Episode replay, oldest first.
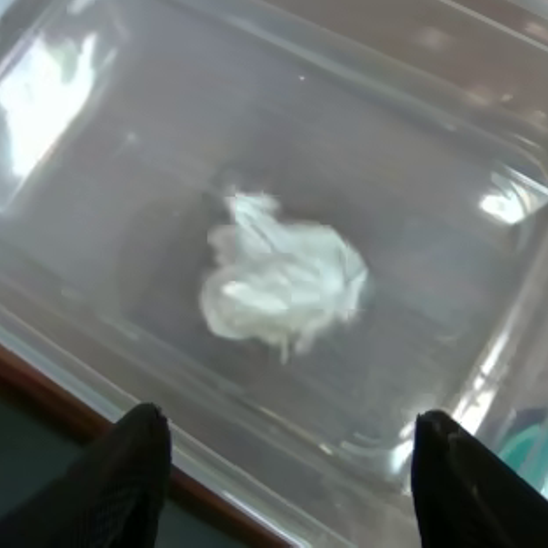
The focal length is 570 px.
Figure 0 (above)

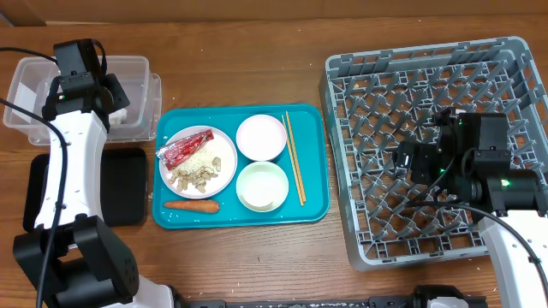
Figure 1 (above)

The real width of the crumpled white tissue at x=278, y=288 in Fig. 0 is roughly 7.2 centimeters.
